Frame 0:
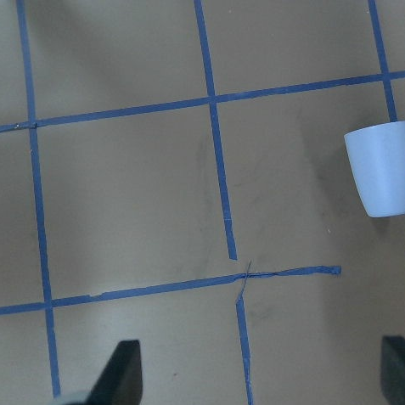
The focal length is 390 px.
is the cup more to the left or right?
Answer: Right
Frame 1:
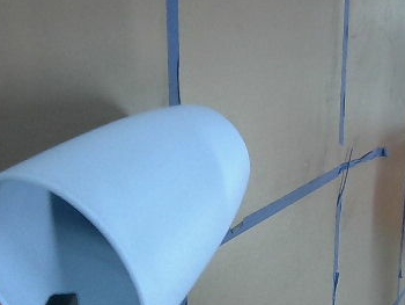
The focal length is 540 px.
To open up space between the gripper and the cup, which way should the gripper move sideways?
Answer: Right
